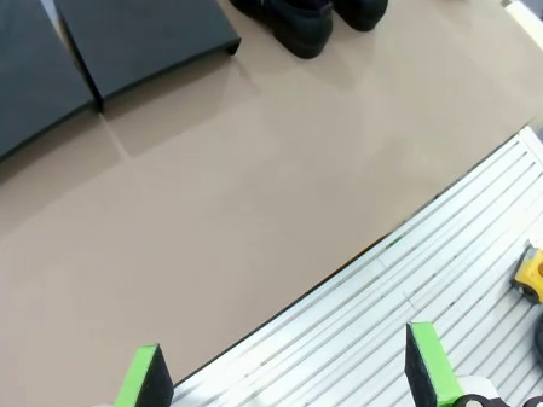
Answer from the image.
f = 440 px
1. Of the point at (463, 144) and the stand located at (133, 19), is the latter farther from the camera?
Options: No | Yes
No
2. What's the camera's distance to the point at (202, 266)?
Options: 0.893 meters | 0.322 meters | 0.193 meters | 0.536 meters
0.536 meters
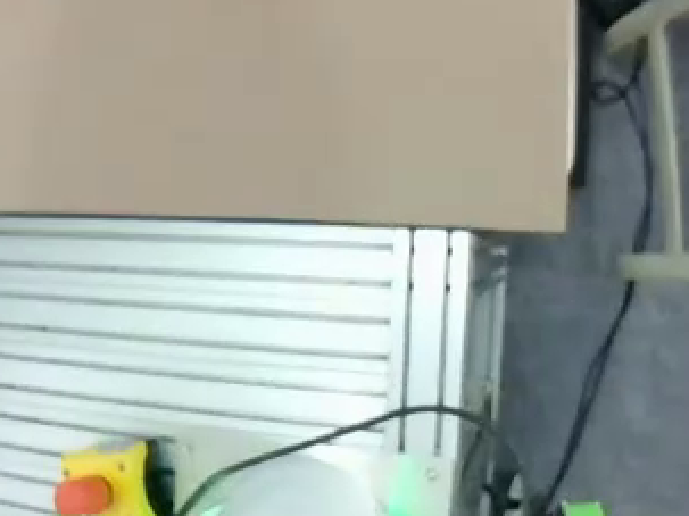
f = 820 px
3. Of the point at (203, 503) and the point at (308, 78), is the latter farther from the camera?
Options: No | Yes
No
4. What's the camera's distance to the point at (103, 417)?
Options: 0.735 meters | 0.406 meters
0.735 meters
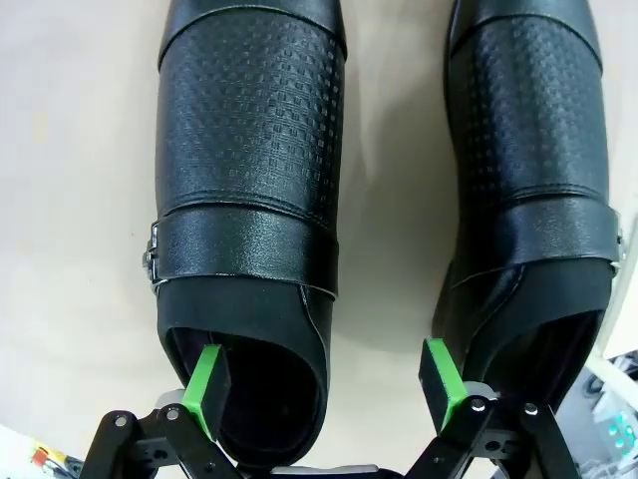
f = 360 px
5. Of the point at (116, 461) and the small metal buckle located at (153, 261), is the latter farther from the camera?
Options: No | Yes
Yes
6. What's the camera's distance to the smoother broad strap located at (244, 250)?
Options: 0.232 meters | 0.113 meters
0.113 meters
